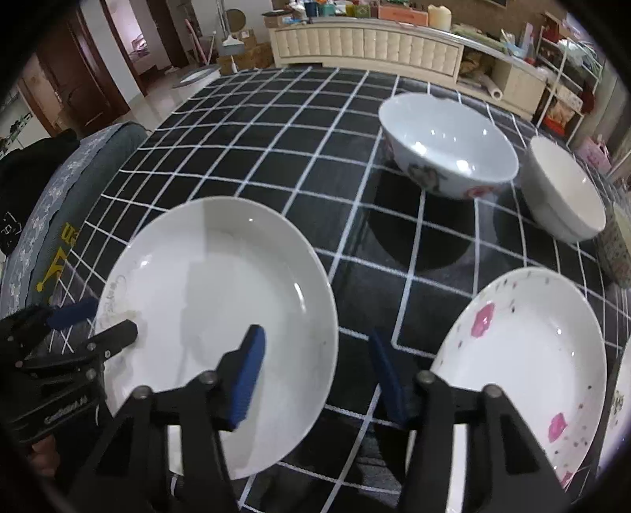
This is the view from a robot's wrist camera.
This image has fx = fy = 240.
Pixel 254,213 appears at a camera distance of 5.9 inches.
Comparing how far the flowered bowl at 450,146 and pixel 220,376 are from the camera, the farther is the flowered bowl at 450,146.
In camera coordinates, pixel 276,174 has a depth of 7.9 inches.
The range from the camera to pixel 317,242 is 6.6 inches.
